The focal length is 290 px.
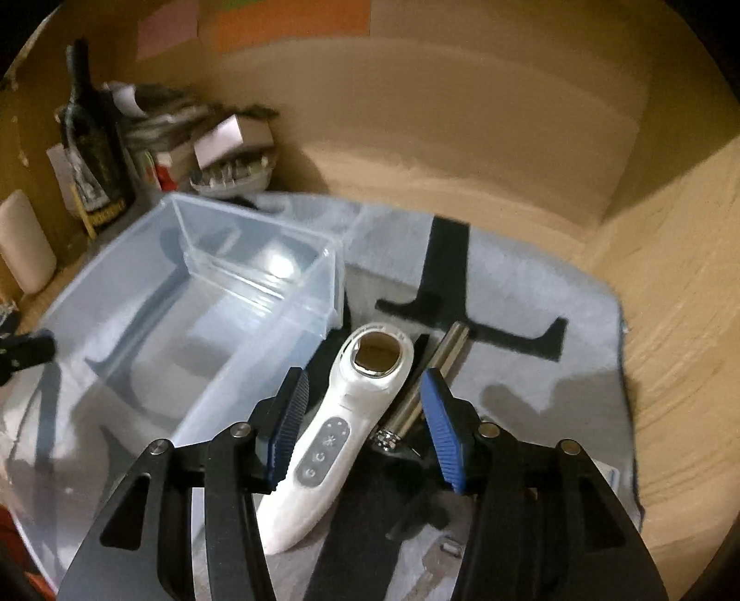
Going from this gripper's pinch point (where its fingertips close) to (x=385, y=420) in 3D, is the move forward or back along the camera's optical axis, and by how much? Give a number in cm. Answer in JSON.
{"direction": "forward", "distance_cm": 2.6}

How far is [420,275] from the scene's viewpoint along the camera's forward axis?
0.797 feet

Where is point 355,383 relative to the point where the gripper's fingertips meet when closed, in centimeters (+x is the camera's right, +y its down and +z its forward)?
(-0.4, 0.5, 1.5)

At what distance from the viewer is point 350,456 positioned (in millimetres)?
124

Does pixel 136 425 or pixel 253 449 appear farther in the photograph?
pixel 136 425

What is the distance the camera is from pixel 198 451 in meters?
0.068

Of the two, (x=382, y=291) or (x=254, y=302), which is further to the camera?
(x=382, y=291)

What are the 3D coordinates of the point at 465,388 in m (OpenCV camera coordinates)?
(0.070, 0.056, 0.177)

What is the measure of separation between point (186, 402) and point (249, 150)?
279 millimetres

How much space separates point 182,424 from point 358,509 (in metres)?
0.116

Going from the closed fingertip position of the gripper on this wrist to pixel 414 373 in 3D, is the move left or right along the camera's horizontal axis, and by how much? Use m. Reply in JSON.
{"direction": "right", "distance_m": 0.033}

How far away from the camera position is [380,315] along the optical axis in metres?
0.213

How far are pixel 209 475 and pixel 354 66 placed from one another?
1.139 feet

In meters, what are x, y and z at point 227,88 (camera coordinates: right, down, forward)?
(-0.178, -0.287, 0.260)

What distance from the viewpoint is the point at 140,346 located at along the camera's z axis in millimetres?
175

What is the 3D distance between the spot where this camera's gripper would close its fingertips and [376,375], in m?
0.017

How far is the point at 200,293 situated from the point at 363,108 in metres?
0.257

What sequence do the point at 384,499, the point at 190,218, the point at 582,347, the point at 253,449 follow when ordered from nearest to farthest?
the point at 253,449 → the point at 384,499 → the point at 190,218 → the point at 582,347

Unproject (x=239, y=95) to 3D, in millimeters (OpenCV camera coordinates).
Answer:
(-159, -273, 268)

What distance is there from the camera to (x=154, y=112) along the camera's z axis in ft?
0.706

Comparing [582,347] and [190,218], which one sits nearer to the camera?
[190,218]

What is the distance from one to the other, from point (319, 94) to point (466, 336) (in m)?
0.300

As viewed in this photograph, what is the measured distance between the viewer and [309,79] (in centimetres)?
24.5

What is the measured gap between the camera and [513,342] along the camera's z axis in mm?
202

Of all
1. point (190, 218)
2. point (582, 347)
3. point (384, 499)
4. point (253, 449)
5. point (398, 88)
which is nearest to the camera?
point (253, 449)

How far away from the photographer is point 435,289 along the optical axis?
0.234 meters

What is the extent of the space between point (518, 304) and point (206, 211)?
262 mm
